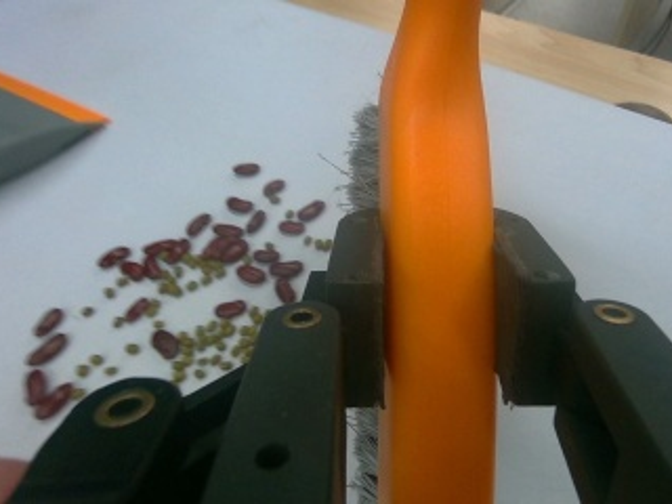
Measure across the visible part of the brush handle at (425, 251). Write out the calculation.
Real span ≈ 1.9 cm
Edge pixels: (384, 251), (491, 252)
Span in the image = sqrt((491 - 384)^2 + (252 - 251)^2) = 107 px
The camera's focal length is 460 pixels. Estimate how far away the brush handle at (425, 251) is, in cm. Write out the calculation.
Depth = focal length * real span / span in the image = 460 * 1.9 / 107 = 8.2 cm
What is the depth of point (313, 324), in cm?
7.0
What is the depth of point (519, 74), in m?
0.320
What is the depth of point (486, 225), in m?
0.081
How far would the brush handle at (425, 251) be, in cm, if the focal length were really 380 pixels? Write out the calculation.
Depth = focal length * real span / span in the image = 380 * 1.9 / 107 = 6.7 cm
